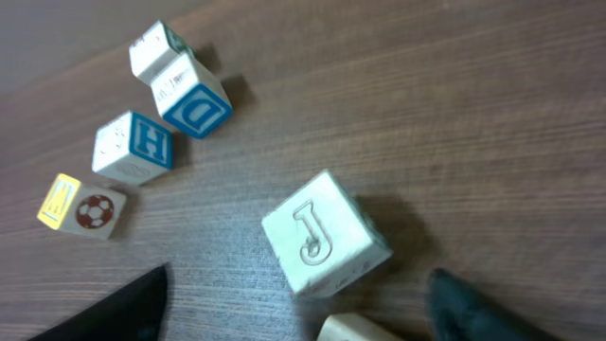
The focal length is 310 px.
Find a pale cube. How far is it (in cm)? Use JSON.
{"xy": [80, 208], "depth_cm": 17.8}
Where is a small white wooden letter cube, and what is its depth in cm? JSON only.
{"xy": [192, 102], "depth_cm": 16.6}
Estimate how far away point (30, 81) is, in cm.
37.0
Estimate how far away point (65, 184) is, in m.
0.18
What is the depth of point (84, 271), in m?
0.19
